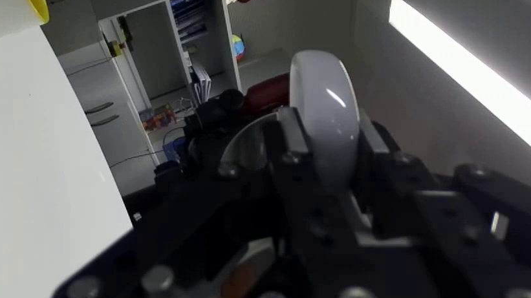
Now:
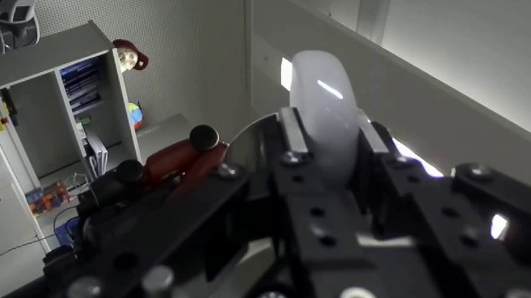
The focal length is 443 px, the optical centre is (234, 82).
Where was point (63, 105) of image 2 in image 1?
[172, 34]
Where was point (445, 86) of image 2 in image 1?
out of view
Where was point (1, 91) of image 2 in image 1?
[119, 18]
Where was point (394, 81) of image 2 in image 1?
[523, 24]
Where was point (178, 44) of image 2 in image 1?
out of view
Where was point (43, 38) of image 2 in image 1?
out of view
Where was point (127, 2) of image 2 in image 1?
out of view
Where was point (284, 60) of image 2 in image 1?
out of view
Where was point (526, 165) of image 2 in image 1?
out of view
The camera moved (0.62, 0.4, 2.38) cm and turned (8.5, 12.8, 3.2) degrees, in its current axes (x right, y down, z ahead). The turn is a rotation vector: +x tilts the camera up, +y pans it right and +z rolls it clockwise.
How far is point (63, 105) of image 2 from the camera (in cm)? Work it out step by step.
Match in image 1: (172, 34)
Lens distortion: small
With the camera's turn undone = (172, 34) rotated by (-8.5, -12.8, -3.2) degrees = (66, 106)
Disparity in x = 66 − 63 = 3 px, too small to triangulate
Depth ≈ 246.7 cm
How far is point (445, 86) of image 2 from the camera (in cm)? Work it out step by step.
Match in image 1: out of view, so can't triangulate
Depth ≈ 181.6 cm
